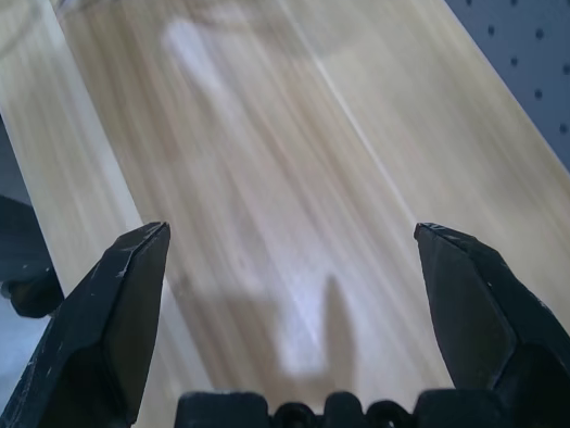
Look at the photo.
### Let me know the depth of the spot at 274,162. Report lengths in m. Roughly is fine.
0.25 meters.

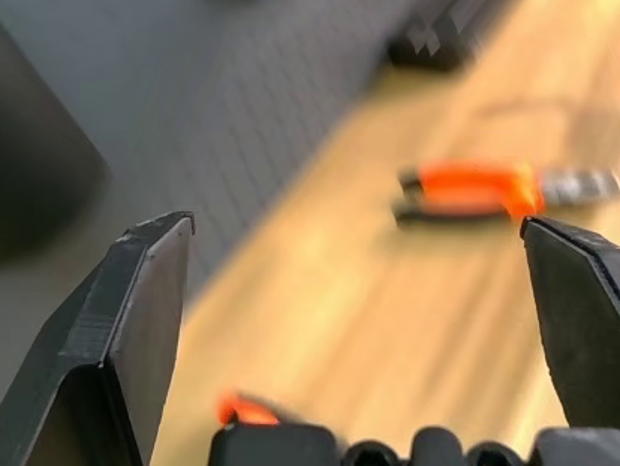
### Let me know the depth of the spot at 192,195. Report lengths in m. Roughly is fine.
0.41 meters.

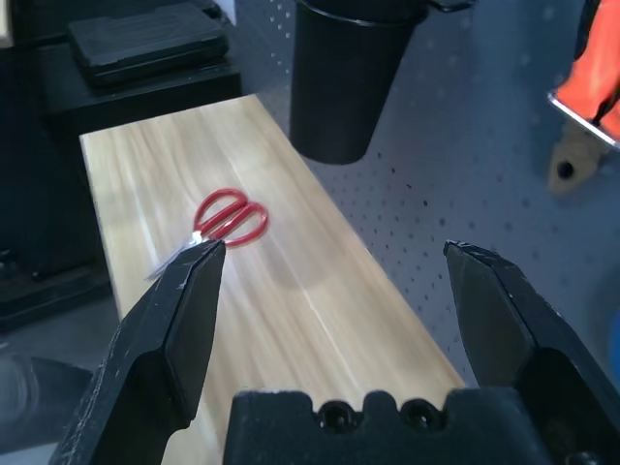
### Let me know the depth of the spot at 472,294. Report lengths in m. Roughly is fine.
0.11 meters.

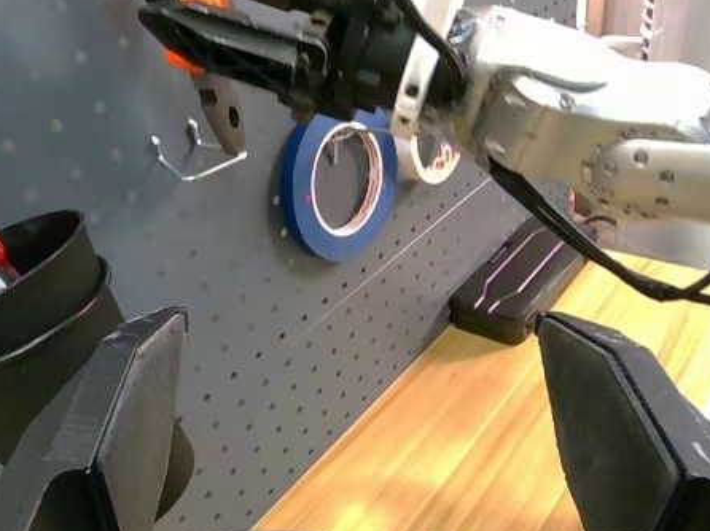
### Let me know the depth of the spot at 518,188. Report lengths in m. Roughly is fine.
0.30 meters.

